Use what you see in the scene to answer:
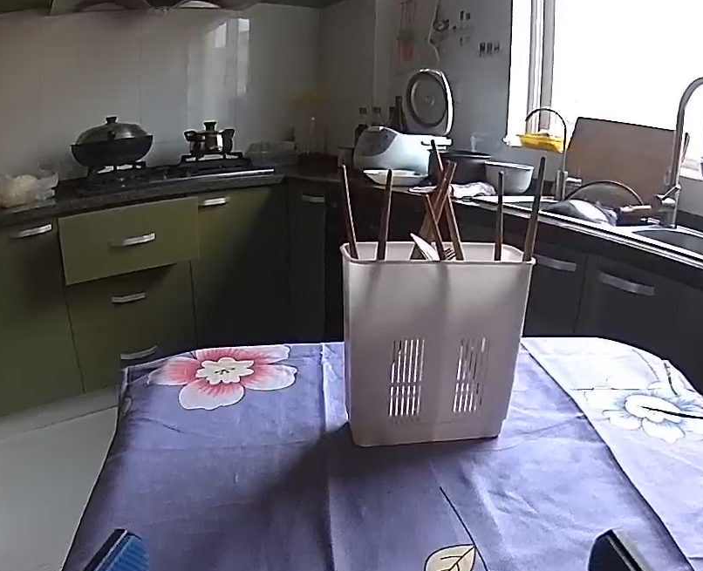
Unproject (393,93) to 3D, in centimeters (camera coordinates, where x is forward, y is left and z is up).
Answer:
(228.7, -18.0, 86.2)

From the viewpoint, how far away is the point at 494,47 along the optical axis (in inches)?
71.55

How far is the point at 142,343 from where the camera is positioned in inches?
73.83

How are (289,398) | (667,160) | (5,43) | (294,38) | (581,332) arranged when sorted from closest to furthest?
(289,398)
(581,332)
(667,160)
(5,43)
(294,38)

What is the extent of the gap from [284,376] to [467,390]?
0.694ft

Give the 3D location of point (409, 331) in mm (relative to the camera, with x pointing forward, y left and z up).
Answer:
(398, -43, -34)

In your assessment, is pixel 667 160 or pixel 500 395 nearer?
pixel 500 395

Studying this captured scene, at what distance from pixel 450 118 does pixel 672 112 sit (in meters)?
0.778

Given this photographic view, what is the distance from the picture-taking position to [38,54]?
182.9 cm

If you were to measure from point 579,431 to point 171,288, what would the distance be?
1.675 m

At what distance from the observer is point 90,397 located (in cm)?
181.0

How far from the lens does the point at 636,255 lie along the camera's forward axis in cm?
92.1

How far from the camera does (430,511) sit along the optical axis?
34.9 cm

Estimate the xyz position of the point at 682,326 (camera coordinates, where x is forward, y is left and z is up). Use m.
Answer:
(0.855, -0.608, -0.051)

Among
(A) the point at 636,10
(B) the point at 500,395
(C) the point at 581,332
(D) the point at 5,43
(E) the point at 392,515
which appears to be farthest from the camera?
(D) the point at 5,43

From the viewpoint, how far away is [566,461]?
1.325 feet

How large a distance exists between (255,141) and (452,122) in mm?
1040

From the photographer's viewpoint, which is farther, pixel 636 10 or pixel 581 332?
pixel 636 10

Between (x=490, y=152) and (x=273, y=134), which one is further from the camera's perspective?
(x=273, y=134)

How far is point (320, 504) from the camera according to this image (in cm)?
35.6

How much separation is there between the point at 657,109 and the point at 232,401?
162.5 centimetres

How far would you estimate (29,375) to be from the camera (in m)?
1.650

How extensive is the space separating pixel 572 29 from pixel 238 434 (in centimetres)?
187.1
